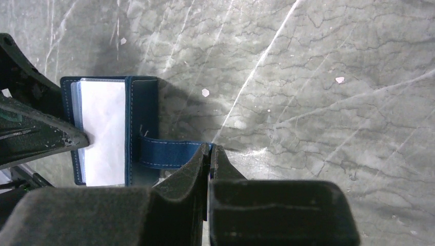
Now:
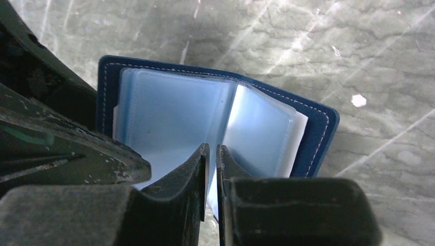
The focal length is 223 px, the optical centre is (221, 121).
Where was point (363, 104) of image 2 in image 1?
[208, 94]
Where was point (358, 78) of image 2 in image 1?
[201, 78]
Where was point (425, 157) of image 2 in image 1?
[247, 121]
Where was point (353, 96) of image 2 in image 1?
[202, 90]
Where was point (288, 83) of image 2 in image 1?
[169, 90]
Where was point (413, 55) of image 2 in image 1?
[221, 57]
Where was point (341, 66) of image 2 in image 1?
[191, 72]
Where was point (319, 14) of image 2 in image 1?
[173, 43]
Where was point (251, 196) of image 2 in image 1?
on the gripper
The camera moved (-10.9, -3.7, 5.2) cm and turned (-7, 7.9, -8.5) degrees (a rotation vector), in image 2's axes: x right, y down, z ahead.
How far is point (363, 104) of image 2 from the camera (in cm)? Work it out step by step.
Same point in image 1: (208, 94)
Lens distortion: small
Without the rotation = (208, 94) rotated by (7, -7.9, 8.5) degrees = (183, 61)
Disparity in x = 183 - 363 = -180 px
Pixels from centre = 183 - 221 = -38 px
Depth = (focal length * move right - pixels from centre * move ahead) / disparity = (223 * (-10.9) - (-38) * 5.2) / (-180) = (-2430.7 - (-197.6)) / (-180) = -2233.1 / (-180) = 12.4 cm
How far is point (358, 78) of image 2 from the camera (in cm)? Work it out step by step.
Same point in image 1: (201, 78)
Lens distortion: small
Without the rotation = (201, 78) rotated by (7, -7.9, 8.5) degrees = (177, 43)
Disparity in x = 177 - 358 = -181 px
Pixels from centre = 177 - 221 = -44 px
Depth = (focal length * move right - pixels from centre * move ahead) / disparity = (223 * (-10.9) - (-44) * 5.2) / (-181) = (-2430.7 - (-228.8)) / (-181) = -2201.9 / (-181) = 12.2 cm
